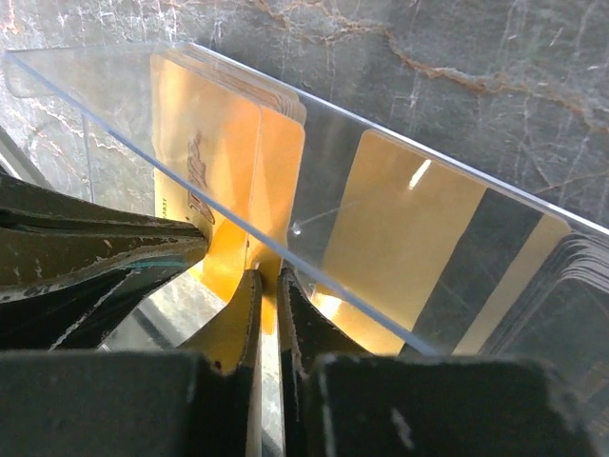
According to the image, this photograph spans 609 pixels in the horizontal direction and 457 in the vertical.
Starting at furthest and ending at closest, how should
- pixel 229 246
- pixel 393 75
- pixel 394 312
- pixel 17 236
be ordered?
pixel 229 246 > pixel 394 312 > pixel 393 75 > pixel 17 236

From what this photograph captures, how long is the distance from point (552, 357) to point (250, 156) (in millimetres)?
98

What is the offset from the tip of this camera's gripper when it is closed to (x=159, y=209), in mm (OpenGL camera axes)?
(-50, 26, -23)

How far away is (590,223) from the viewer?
0.09 meters

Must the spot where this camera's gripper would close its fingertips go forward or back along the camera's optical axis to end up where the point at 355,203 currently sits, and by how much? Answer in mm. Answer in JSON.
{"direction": "back", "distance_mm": 25}

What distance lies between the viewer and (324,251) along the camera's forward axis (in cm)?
13.6

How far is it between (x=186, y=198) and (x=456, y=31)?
105mm

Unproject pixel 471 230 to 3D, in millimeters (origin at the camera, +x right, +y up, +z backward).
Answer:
(43, -1, -108)

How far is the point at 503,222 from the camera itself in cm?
10.3

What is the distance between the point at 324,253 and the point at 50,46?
0.642 feet

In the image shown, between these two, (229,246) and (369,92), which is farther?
(229,246)

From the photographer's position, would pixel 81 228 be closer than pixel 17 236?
No

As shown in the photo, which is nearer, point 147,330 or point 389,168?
point 389,168

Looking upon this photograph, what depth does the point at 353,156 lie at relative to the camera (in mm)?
119

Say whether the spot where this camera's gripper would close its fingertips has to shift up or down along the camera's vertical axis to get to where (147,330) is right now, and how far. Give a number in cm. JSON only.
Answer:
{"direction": "down", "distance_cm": 5.4}

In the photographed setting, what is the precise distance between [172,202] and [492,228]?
0.12 metres

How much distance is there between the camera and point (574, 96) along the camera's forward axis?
0.09 metres

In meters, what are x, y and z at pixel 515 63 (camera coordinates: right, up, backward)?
(0.045, 0.036, -0.091)

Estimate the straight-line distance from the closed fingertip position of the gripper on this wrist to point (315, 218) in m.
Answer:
0.03

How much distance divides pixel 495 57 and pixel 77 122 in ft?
0.72

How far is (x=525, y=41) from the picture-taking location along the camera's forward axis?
8.9cm

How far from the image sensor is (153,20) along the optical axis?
0.16 metres

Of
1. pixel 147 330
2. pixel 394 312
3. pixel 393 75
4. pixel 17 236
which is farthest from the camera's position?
pixel 147 330

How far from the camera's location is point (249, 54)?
134mm

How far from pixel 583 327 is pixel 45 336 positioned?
0.14m

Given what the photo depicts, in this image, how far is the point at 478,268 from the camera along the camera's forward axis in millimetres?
110

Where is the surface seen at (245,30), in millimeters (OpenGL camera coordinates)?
(-19, 64, -131)
